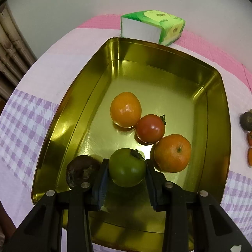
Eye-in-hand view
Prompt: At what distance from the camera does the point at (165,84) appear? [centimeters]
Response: about 17.0 cm

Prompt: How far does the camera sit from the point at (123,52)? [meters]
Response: about 0.167 m

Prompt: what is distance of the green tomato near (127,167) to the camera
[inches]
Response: about 3.7 in

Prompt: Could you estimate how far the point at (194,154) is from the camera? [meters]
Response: about 0.135 m

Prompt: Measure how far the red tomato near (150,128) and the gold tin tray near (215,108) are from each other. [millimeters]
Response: about 107 mm

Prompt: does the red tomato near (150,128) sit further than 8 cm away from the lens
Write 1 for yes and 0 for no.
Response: 1

